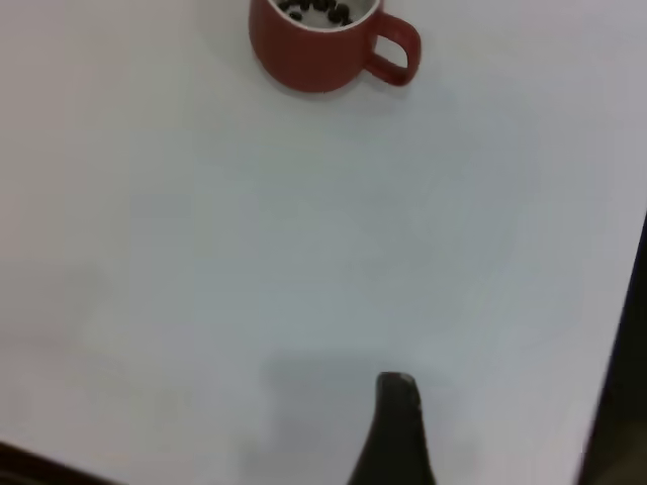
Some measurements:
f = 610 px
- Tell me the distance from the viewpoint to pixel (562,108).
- The depth is 0.479 m.
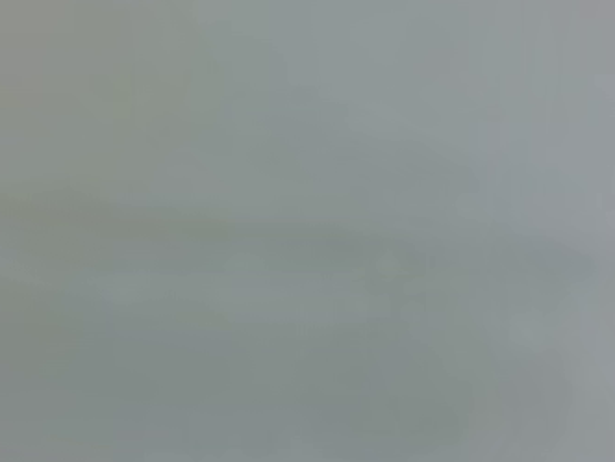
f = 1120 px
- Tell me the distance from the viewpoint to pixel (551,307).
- The depth is 0.529 m.
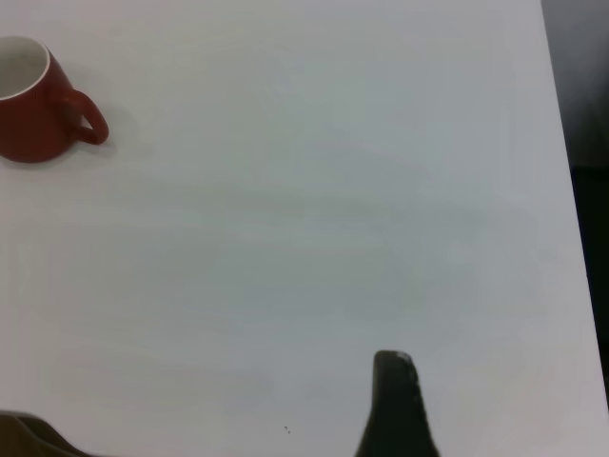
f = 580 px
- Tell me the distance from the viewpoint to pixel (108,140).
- The depth is 0.569 m.
